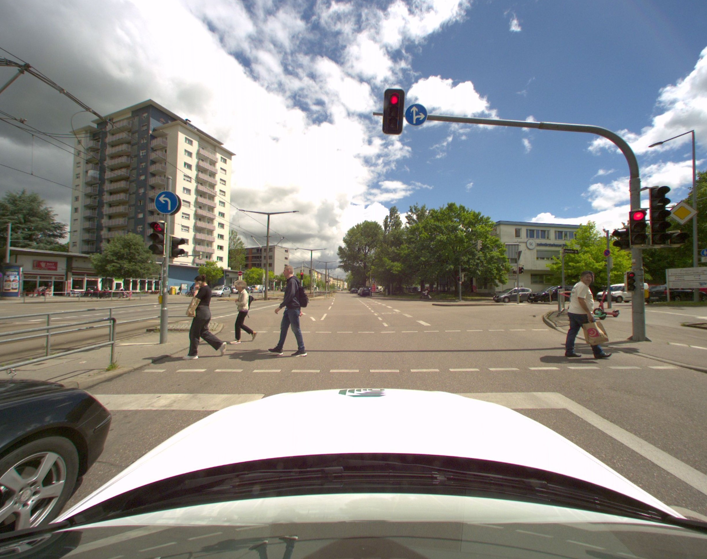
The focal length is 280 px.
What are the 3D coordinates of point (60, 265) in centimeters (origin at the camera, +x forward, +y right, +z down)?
(4221, -4287, -203)

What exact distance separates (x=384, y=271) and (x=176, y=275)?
137ft

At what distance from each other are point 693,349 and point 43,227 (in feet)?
269

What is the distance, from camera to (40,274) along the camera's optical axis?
40.7 meters

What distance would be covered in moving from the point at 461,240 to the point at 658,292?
17.1 m

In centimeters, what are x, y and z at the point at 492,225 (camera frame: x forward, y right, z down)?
(3454, 1724, -652)

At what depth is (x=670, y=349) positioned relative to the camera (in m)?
5.77

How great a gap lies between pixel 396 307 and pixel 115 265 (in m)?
40.7

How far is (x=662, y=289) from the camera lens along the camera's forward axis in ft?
64.5

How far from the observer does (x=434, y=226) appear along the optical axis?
34.7 metres

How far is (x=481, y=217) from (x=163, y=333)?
33.3 metres

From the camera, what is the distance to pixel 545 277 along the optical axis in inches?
1622

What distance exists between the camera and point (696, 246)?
1596cm

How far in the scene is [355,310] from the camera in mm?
17042

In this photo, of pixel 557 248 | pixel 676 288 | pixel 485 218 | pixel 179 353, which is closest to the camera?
pixel 179 353

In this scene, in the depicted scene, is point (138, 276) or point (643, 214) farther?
point (138, 276)

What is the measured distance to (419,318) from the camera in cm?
1255

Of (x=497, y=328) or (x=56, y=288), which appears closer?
(x=497, y=328)

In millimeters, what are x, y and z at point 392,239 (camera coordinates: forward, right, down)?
(52971, 7480, -7379)

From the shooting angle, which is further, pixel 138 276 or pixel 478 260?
pixel 138 276

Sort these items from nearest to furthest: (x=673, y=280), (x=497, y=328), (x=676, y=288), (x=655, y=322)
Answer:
(x=497, y=328)
(x=655, y=322)
(x=673, y=280)
(x=676, y=288)

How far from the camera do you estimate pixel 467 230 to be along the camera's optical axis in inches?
1381

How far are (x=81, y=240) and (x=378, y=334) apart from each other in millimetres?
89770
